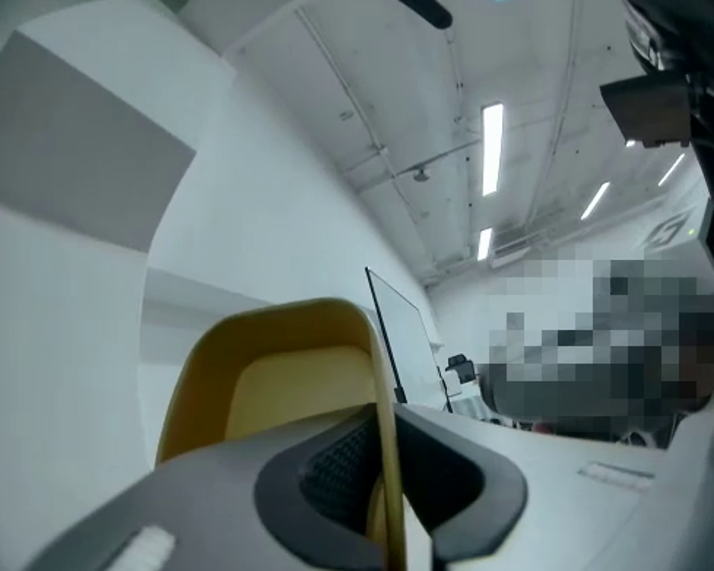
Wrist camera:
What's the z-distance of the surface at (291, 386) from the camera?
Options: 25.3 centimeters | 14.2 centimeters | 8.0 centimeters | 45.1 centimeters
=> 14.2 centimeters
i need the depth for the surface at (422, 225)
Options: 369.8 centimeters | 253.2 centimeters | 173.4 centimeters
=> 253.2 centimeters
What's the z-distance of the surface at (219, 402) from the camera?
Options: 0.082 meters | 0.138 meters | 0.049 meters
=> 0.138 meters
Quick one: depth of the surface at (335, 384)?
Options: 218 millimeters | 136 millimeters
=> 136 millimeters
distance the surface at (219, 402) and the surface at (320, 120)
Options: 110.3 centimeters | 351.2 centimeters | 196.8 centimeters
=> 196.8 centimeters
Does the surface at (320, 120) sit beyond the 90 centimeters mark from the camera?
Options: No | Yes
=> Yes
